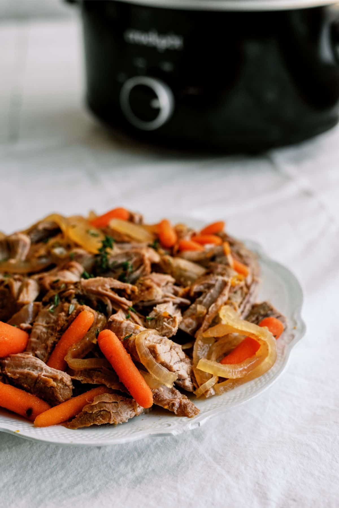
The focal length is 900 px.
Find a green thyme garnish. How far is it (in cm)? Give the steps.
Location: (104, 254)
Opposite edges: (100, 271), (108, 236)
Apparent size = √((108 − 100)² + (271 − 236)²) = 36 px
True size ≈ 2.6 cm
Distance from the camera = focal length × true size ÷ apparent size = 900 × 2.6 ÷ 36 = 65.0 cm
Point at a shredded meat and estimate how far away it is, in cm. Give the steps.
Location: (156, 349)
Opposite edges: (110, 317), (192, 383)
Apparent size = √((192 − 110)² + (383 − 317)²) = 105 px
True size ≈ 6.7 cm
Distance from the camera = focal length × true size ÷ apparent size = 900 × 6.7 ÷ 105 = 57.4 cm
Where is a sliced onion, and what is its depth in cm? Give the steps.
Location: (246, 330)
Opposite edges: (202, 334), (275, 348)
Apparent size = √((275 − 202)² + (348 − 334)²) = 74 px
True size ≈ 4.8 cm
Distance from the camera = focal length × true size ÷ apparent size = 900 × 4.8 ÷ 74 = 58.4 cm
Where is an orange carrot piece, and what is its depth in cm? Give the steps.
Location: (125, 368)
Opposite edges: (101, 331), (149, 407)
Apparent size = √((149 − 101)² + (407 − 331)²) = 90 px
True size ≈ 5.5 cm
Distance from the camera = focal length × true size ÷ apparent size = 900 × 5.5 ÷ 90 = 55.0 cm
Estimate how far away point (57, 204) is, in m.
0.904
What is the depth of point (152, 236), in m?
0.705
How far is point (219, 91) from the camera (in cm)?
86.2
